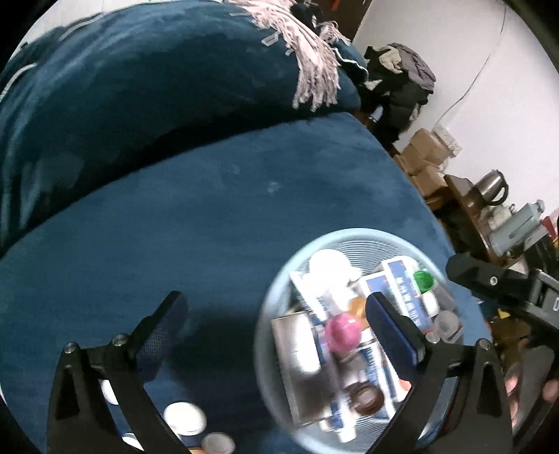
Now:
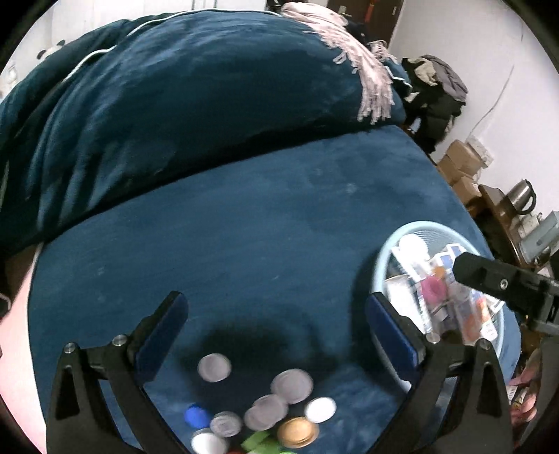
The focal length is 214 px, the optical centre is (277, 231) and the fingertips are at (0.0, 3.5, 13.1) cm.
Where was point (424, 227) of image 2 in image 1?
[352, 236]
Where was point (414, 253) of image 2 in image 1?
[333, 276]
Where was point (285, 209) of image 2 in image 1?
[188, 216]
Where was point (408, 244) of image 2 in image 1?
[323, 263]
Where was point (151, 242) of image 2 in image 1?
[65, 261]
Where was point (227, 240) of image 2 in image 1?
[131, 254]
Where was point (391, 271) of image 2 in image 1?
[294, 299]
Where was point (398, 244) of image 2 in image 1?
[306, 265]
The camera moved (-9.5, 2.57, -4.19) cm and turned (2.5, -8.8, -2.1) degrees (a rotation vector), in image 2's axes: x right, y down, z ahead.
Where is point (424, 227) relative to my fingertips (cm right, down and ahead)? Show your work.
Match in image 1: (352, 236)
Lens distortion: too large to triangulate
Depth ≈ 26.6 cm
Right of the camera ≈ 22.0 cm
Down from the camera ≈ -0.5 cm
From the fingertips = (right, down, depth) − fingertips = (22.0, -0.5, 26.6) − (0.0, 3.5, 13.1) = (22.0, -4.0, 13.5) cm
Between the fingers? no
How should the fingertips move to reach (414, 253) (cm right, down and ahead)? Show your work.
Match in image 1: (333, 276)
Lens distortion: too large to triangulate
Depth ≈ 23.0 cm
Right of the camera ≈ 17.4 cm
Down from the camera ≈ 2.8 cm
From the fingertips = (right, down, depth) − fingertips = (17.4, 2.8, 23.0) − (0.0, 3.5, 13.1) = (17.4, -0.7, 9.9) cm
Between the fingers? no
